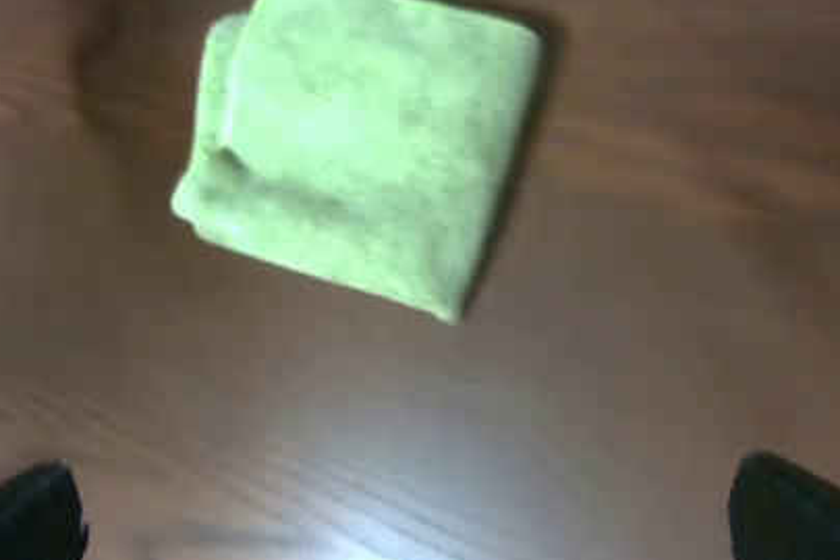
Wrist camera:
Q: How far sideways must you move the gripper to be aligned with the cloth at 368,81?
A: Left by 0.012 m.
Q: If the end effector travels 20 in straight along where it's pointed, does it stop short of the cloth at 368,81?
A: No.
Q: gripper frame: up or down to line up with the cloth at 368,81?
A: Up.
